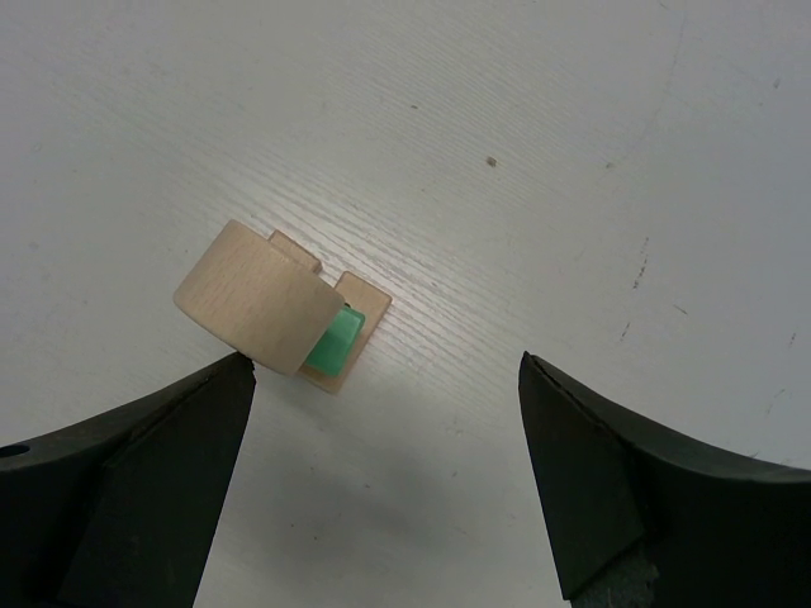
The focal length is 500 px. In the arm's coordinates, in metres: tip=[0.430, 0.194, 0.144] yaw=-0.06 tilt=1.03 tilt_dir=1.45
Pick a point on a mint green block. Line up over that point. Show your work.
Mint green block: at (327, 357)
Where the gripper would land: (370, 373)
Offset right in the image ~ -0.020 m
Offset up in the image ~ 0.006 m
Image right, in the arm's axes = (cos(yaw), sin(yaw)) = (cos(-0.06), sin(-0.06)) = (0.998, -0.060)
Image up, in the arm's axes = (-sin(yaw), cos(yaw)) = (0.060, 0.998)
Move = offset right * image right + offset up * image up = -0.020 * (0.998, -0.060) + 0.006 * (0.060, 0.998) = (-0.020, 0.007) m
New position = tip + move = (0.430, 0.194) + (-0.020, 0.007) = (0.410, 0.201) m
Length of the move = sqrt((-0.020)**2 + 0.007**2) = 0.021 m
Lined up to begin with (within 0.02 m)? 0.021 >= 0.02, so no
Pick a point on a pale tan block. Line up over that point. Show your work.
Pale tan block: at (370, 300)
Where the gripper would land: (370, 373)
Offset right in the image ~ -0.001 m
Offset up in the image ~ 0.038 m
Image right, in the arm's axes = (cos(yaw), sin(yaw)) = (cos(-0.06), sin(-0.06)) = (0.998, -0.060)
Image up, in the arm's axes = (-sin(yaw), cos(yaw)) = (0.060, 0.998)
Move = offset right * image right + offset up * image up = -0.001 * (0.998, -0.060) + 0.038 * (0.060, 0.998) = (0.001, 0.038) m
New position = tip + move = (0.430, 0.194) + (0.001, 0.038) = (0.431, 0.232) m
Length of the move = sqrt(0.001**2 + 0.038**2) = 0.038 m
Lined up to begin with (within 0.02 m)? 0.038 >= 0.02, so no
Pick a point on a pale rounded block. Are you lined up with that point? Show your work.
Pale rounded block: at (246, 291)
Where the gripper would land: (370, 373)
Offset right in the image ~ -0.038 m
Offset up in the image ~ 0.020 m
Image right, in the arm's axes = (cos(yaw), sin(yaw)) = (cos(-0.06), sin(-0.06)) = (0.998, -0.060)
Image up, in the arm's axes = (-sin(yaw), cos(yaw)) = (0.060, 0.998)
Move = offset right * image right + offset up * image up = -0.038 * (0.998, -0.060) + 0.020 * (0.060, 0.998) = (-0.037, 0.022) m
New position = tip + move = (0.430, 0.194) + (-0.037, 0.022) = (0.393, 0.216) m
Length of the move = sqrt((-0.037)**2 + 0.022**2) = 0.043 m
Lined up (within 0.02 m)? 0.043 >= 0.02, so no
